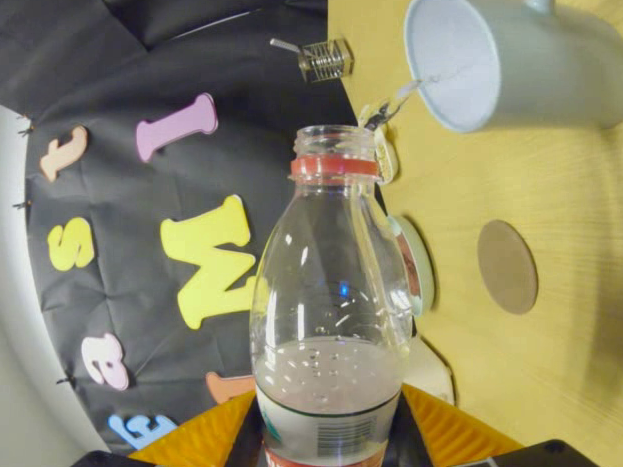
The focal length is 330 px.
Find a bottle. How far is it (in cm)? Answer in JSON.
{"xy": [328, 309], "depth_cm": 9.8}
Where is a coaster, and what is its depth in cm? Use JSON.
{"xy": [507, 266], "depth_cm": 27.8}
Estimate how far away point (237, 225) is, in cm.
85.8
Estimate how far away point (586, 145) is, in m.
0.140
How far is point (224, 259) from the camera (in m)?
0.870
